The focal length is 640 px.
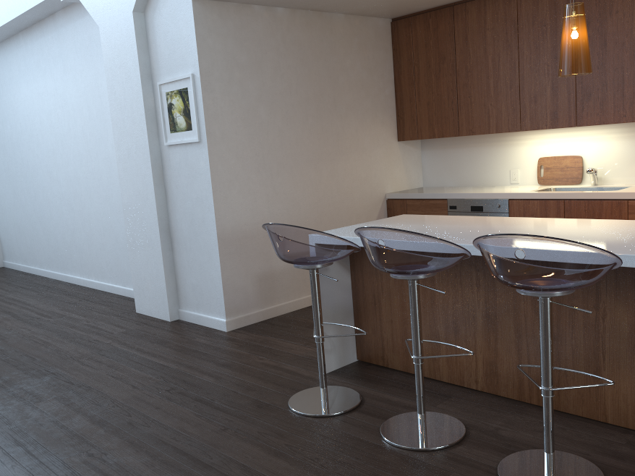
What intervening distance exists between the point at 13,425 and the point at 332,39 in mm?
3958

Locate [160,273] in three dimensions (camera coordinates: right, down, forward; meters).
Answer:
(-1.34, 0.30, 5.43)

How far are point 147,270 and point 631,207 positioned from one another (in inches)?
152

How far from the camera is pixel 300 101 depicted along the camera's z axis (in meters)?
5.43

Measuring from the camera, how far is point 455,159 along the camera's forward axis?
633 centimetres

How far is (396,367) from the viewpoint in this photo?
3853mm

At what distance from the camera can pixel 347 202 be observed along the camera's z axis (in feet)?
19.3

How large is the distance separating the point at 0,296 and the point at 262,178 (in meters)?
3.89

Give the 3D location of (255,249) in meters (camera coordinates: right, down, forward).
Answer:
(-0.50, 0.09, 5.17)

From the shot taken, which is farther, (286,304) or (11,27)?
(11,27)

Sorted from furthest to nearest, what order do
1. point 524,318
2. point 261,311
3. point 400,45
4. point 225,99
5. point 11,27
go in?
point 11,27 → point 400,45 → point 261,311 → point 225,99 → point 524,318

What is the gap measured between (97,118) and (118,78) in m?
1.19

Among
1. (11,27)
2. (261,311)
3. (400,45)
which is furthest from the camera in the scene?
(11,27)

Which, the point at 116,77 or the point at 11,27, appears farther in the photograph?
the point at 11,27

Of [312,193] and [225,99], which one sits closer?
[225,99]

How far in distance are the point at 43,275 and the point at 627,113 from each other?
694cm

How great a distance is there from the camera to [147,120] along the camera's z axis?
521cm

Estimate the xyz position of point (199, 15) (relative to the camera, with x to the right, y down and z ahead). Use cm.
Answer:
(-86, -163, 471)

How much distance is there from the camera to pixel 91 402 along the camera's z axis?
147 inches

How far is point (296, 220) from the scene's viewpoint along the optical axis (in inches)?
215

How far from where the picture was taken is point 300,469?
2.77 metres

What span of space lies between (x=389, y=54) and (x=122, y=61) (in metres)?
2.48

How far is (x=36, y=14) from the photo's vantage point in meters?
6.77
